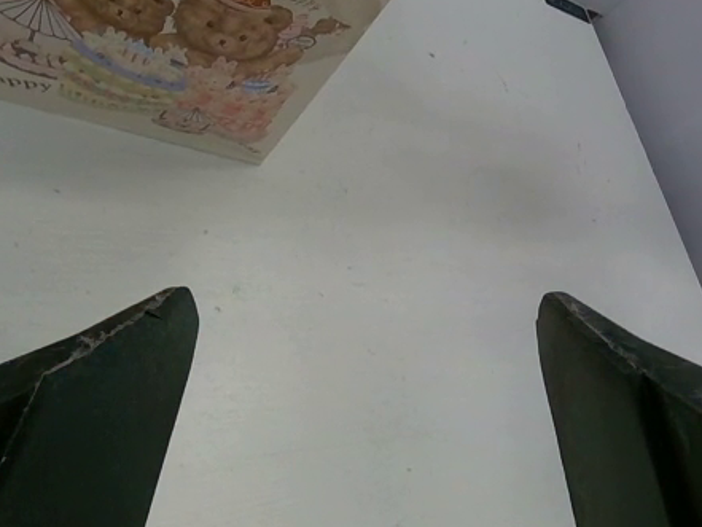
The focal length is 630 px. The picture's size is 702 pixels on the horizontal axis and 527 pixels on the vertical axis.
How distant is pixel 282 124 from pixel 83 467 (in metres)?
0.357

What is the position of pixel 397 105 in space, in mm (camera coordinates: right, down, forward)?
(45, -153, 599)

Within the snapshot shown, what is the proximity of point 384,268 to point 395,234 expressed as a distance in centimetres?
3.7

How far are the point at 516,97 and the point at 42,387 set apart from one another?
2.338 feet

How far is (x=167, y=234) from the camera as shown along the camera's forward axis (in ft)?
1.378

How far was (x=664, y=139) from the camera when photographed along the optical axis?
89.1cm

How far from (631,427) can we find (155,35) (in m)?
0.323

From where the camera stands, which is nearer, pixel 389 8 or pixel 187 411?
pixel 187 411

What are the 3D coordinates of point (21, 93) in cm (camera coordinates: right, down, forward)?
(-20.0, -10.4, 38.5)

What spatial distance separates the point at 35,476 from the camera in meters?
0.088

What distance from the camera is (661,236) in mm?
788

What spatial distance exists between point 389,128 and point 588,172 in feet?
1.006

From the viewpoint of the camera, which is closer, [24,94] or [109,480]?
[109,480]

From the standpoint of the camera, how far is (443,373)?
1.641ft

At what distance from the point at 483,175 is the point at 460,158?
31 millimetres

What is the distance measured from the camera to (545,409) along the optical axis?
21.52 inches

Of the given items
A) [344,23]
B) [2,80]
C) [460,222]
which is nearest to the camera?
[344,23]

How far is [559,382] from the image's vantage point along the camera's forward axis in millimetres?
129

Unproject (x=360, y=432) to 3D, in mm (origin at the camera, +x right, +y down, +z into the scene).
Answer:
(7, 117, 440)

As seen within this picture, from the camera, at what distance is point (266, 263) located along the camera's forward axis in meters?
0.452

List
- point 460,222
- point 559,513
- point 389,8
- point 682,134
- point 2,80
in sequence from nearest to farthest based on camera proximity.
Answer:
1. point 2,80
2. point 559,513
3. point 460,222
4. point 389,8
5. point 682,134

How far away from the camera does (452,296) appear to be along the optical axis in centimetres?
53.9
